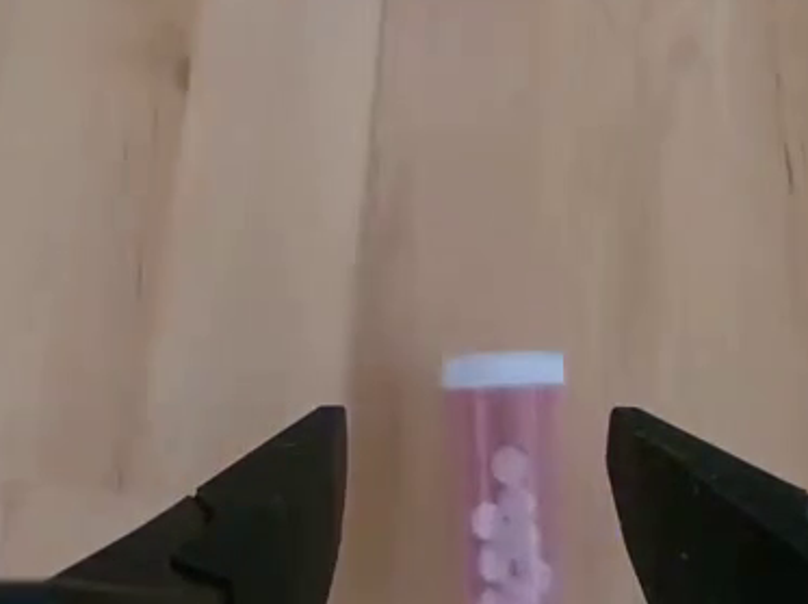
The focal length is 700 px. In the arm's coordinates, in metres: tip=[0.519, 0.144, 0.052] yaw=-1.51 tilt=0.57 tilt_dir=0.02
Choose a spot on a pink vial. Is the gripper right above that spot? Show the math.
Pink vial: at (505, 503)
Going straight down, the gripper lands at: (464, 440)
Gap right in the image ≈ 0.009 m
Gap up in the image ≈ -0.014 m
Image right, in the arm's axes = (cos(yaw), sin(yaw)) = (cos(-1.51), sin(-1.51)) = (0.061, -0.998)
Image up, in the arm's axes = (-sin(yaw), cos(yaw)) = (0.998, 0.061)
Move = gap right × image right + gap up × image up = 0.009 × (0.061, -0.998) + (-0.014) × (0.998, 0.061) = (-0.013, -0.010) m
New position = tip + move = (0.519, 0.144) + (-0.013, -0.010) = (0.506, 0.134) m
Length of the move = √((-0.013)² + (-0.010)²) = 0.016 m
Lined up (within 0.02 m)? 0.016 < 0.02, so yes
